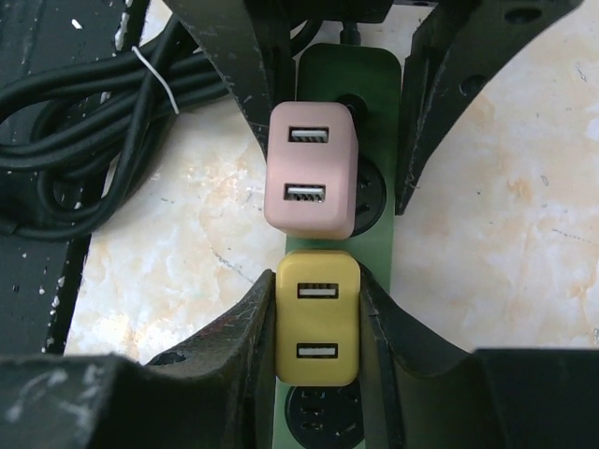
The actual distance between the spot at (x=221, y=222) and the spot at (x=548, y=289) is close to 17.2 cm.
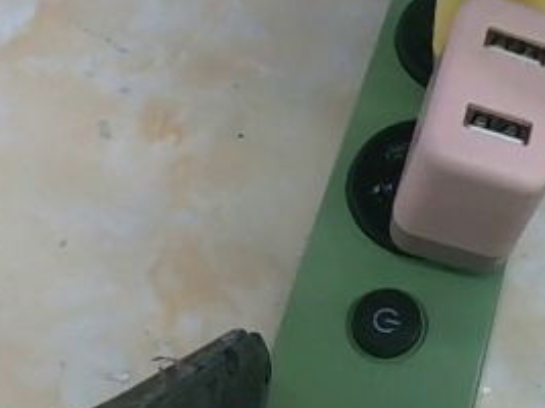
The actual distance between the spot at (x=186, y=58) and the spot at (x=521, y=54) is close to 12.6 cm.
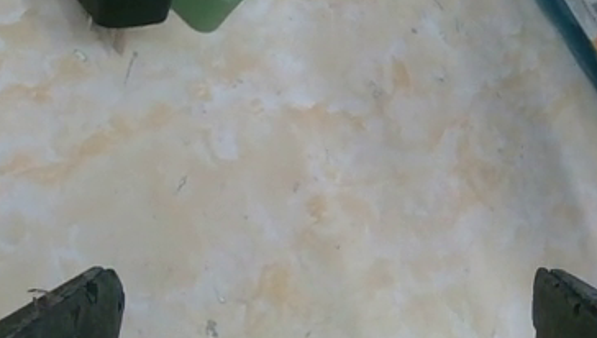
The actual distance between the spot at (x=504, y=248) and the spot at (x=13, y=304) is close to 28.0 cm.
